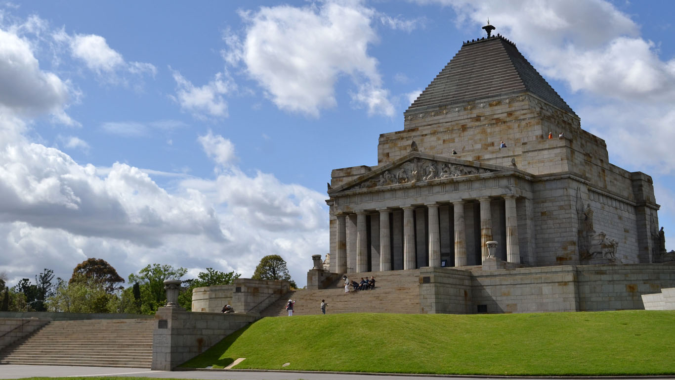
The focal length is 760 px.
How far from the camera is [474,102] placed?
65750 millimetres

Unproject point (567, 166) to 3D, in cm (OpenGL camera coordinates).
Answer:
(1709, 171, -5675)

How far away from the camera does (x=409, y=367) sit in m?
28.3

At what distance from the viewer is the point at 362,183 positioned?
61500 mm

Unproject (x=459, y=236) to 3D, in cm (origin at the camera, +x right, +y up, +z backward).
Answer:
(902, -342, -5656)

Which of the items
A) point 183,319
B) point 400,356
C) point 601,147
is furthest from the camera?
point 601,147

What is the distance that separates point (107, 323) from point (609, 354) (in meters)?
27.4

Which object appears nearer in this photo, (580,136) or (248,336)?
(248,336)

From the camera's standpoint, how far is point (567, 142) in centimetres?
5778

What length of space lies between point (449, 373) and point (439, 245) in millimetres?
30828

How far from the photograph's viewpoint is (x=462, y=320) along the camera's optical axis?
35844mm

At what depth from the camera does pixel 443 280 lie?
145ft

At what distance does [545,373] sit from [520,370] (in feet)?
2.94

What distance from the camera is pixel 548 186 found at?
57.1 metres

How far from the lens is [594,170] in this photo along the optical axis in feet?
202

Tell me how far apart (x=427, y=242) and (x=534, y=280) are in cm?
1655

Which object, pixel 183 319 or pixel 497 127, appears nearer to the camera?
pixel 183 319

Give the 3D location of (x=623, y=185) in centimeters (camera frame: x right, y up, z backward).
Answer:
(2498, 37, -6675)

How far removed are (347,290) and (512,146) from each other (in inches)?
812

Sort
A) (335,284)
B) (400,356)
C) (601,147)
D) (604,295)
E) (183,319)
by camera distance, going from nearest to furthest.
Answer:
(400,356)
(183,319)
(604,295)
(335,284)
(601,147)

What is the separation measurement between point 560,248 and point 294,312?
67.8ft

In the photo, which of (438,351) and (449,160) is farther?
(449,160)

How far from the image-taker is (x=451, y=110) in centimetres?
6650
